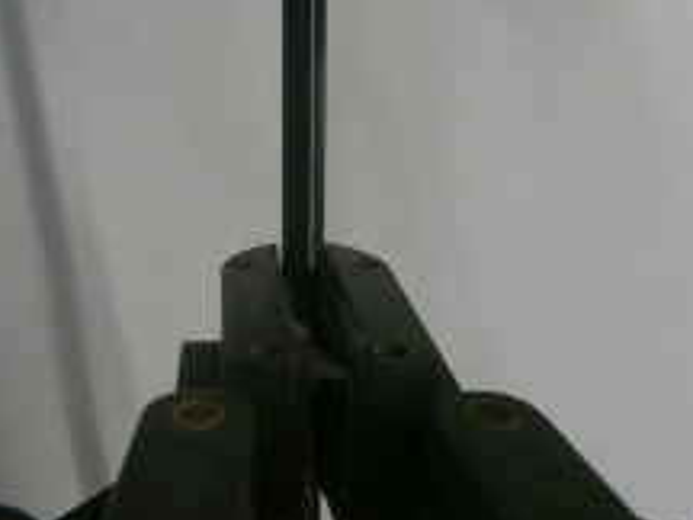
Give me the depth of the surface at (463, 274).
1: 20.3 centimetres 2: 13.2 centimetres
1
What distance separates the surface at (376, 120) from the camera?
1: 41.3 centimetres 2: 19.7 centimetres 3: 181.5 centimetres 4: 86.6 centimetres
2
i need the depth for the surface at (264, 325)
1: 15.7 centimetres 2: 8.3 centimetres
2
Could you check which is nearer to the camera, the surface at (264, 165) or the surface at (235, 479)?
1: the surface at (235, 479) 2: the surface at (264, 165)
1
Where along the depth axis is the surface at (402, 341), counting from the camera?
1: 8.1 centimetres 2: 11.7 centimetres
1
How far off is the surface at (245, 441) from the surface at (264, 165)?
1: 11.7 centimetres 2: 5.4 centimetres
1
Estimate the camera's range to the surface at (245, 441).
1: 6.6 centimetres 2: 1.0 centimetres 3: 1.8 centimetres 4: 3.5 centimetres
1
